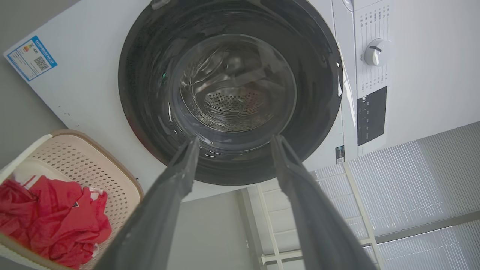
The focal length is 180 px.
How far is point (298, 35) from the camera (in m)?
0.353
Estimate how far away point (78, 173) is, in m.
0.472
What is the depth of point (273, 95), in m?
0.474
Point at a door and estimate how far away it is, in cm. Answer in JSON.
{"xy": [232, 23], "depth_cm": 35.6}
